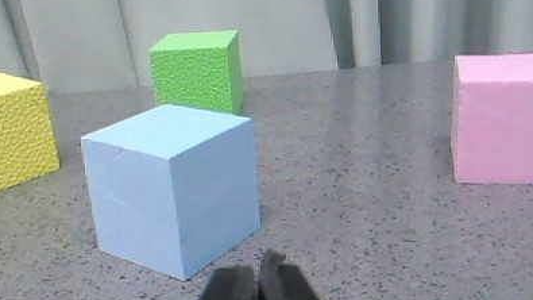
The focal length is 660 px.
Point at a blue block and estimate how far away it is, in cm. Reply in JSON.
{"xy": [170, 170], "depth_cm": 28.3}
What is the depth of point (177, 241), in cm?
29.6
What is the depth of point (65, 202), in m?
0.396
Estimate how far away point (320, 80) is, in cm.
60.7
